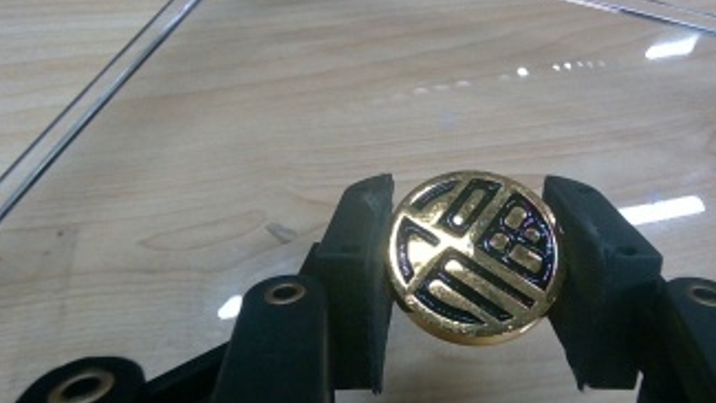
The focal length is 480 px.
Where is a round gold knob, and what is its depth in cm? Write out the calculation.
Location: (474, 256)
Endpoints: (388, 258), (562, 258)
Apparent span = 562 - 388 = 174 px
Actual span ≈ 2.9 cm
Distance = focal length × actual span / apparent span = 480 × 2.9 / 174 = 8.0 cm
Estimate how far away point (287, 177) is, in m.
0.161
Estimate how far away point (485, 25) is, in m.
0.219
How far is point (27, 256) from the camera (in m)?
0.139
